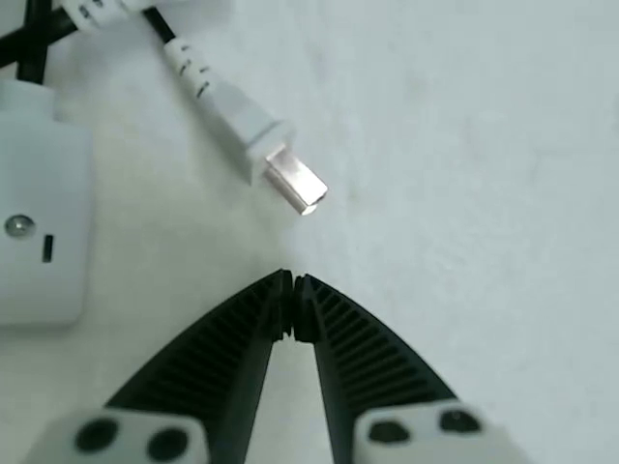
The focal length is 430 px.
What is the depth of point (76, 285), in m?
0.104
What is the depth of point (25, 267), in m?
0.098
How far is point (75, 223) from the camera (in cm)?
10.1
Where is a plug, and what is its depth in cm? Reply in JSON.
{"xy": [258, 140], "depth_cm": 9.6}
